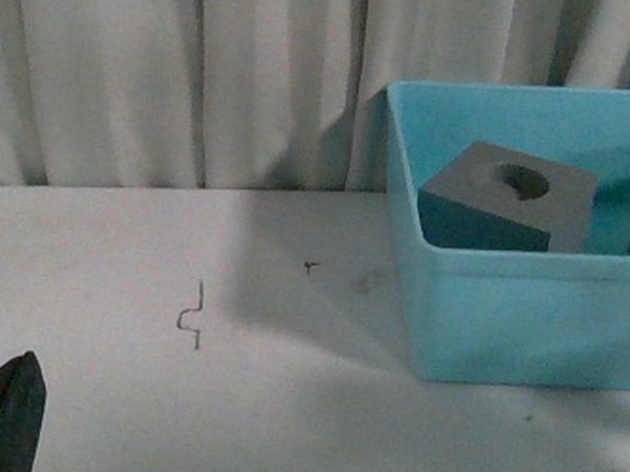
How far does the arm still need to advance before the fingertips are even with the cubes?
A: 49 millimeters
B: 93 millimeters
C: 177 millimeters
D: 336 millimeters
D
what sideways move puts the gripper in line with the cubes?
A: left: 142 millimeters
B: right: 142 millimeters
B
From fingertips to the box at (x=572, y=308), what's the distance?
A: 171 millimeters
B: 749 millimeters
C: 358 millimeters
D: 82 millimeters
C
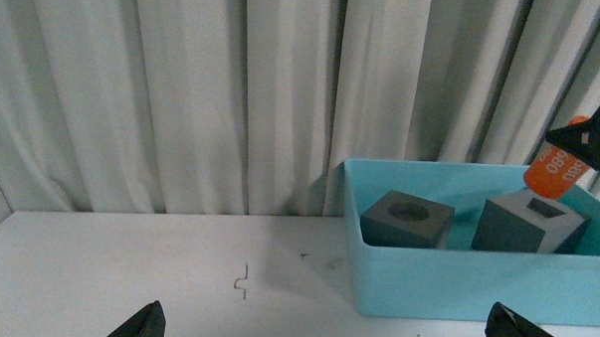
How far does the arm still need to advance before the fingertips are even with the orange cylinder?
A: 299 millimeters
B: 533 millimeters
A
what sideways move puts the gripper in line with the orange cylinder?
A: left: 275 millimeters
B: right: 275 millimeters
B
